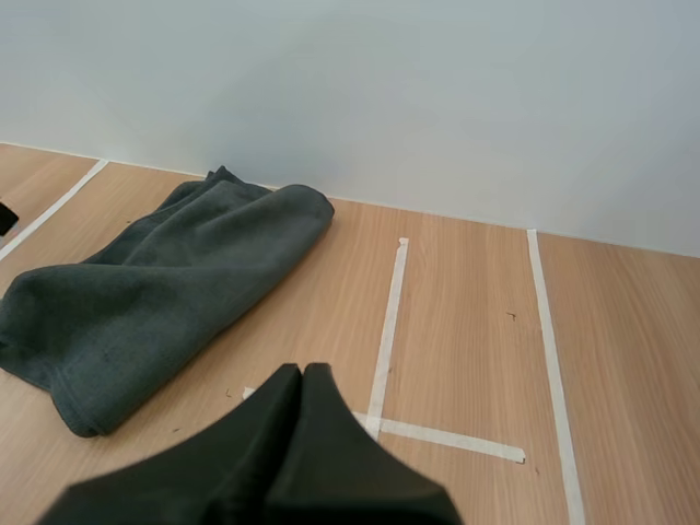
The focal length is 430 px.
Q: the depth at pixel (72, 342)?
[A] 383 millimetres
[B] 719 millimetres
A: [A]
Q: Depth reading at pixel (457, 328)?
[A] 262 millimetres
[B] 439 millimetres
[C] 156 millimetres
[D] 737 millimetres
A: [B]
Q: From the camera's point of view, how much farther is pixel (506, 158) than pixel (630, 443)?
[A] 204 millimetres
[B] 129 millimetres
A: [B]
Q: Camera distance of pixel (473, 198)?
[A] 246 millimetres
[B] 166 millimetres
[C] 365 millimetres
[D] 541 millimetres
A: [D]
